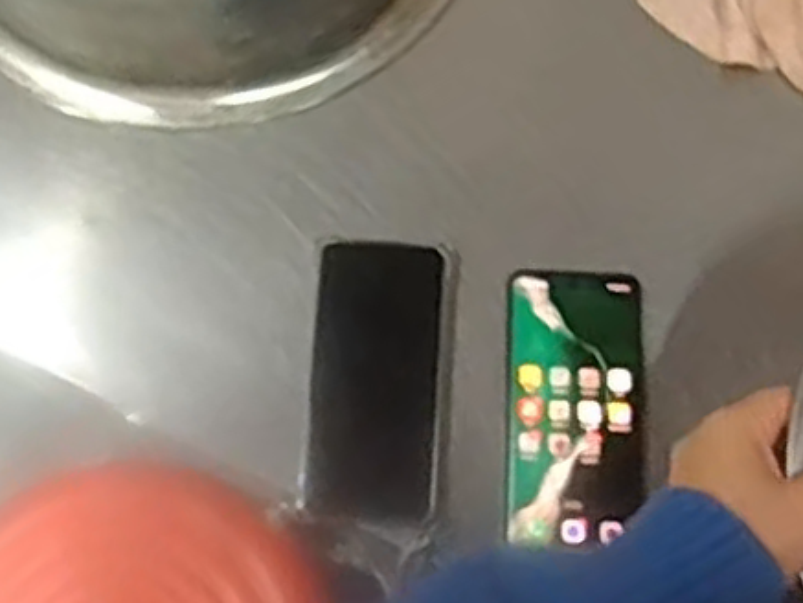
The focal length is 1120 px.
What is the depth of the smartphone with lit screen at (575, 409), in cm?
62.9
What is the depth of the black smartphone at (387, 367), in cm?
63.3
